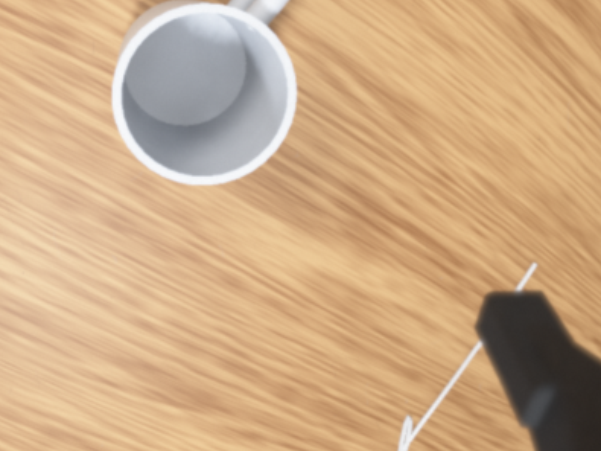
Estimate the camera's range to the mug @ (209, 79). 306 mm
Estimate the camera's range to the point at (61, 236). 320 mm
Estimate the camera's range to the point at (66, 75). 290 mm
Estimate the camera's range to the point at (364, 331). 391 mm
Estimate the camera's range to the point at (530, 41). 347 mm
Estimate the camera's range to the point at (581, 66). 362 mm
If I drew a straight line from the point at (364, 331) to the mug @ (209, 79), how long would it be? 184 mm
What's the length of the vector from the point at (581, 66) to the point at (66, 75)? 303 mm
